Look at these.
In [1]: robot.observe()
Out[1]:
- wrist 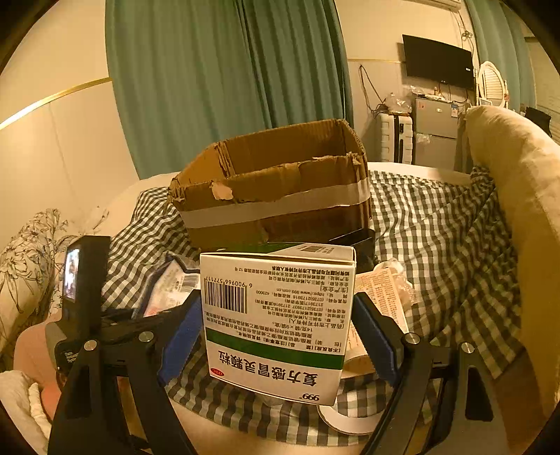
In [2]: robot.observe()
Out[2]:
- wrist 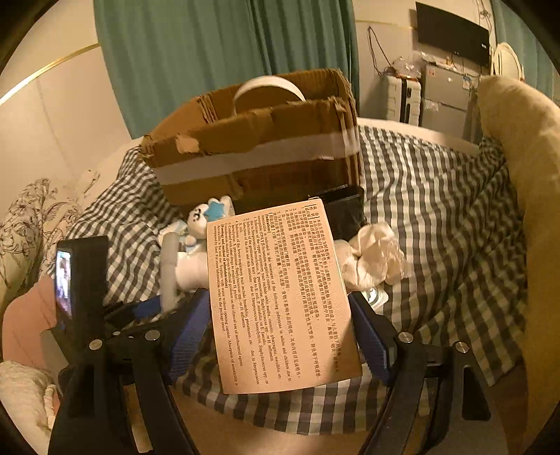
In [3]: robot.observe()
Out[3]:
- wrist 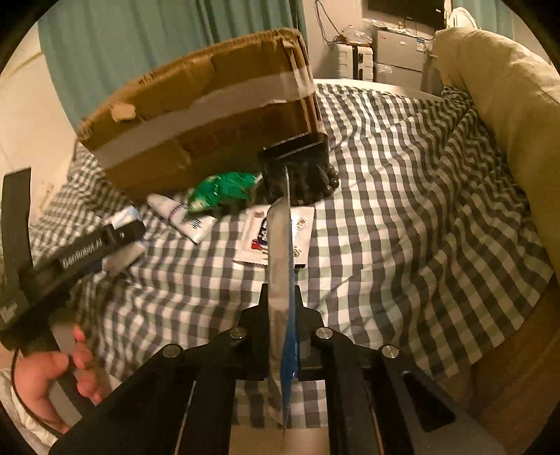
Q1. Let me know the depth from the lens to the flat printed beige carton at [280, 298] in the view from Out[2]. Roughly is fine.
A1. Looking through the camera, the flat printed beige carton at [280, 298] in the view from Out[2] is about 10 centimetres away.

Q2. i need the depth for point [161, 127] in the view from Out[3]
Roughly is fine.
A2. The camera is separated from point [161, 127] in the view from Out[3] by 17 centimetres.

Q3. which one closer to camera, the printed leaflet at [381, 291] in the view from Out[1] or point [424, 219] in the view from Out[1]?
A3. Of the printed leaflet at [381, 291] in the view from Out[1] and point [424, 219] in the view from Out[1], the camera is closer to the printed leaflet at [381, 291] in the view from Out[1].

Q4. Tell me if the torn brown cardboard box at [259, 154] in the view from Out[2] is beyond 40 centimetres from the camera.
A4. no

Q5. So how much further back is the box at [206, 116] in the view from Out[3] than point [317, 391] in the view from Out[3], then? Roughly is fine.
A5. The box at [206, 116] in the view from Out[3] sits deeper in the scene than point [317, 391] in the view from Out[3], by 6 centimetres.

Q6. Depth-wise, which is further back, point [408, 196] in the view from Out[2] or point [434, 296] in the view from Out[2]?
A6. Between point [408, 196] in the view from Out[2] and point [434, 296] in the view from Out[2], the object deeper in the scene is point [408, 196] in the view from Out[2].

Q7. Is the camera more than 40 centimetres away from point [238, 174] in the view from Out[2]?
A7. no

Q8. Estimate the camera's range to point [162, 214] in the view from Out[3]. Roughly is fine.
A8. The image puts point [162, 214] in the view from Out[3] at a depth of 23 centimetres.

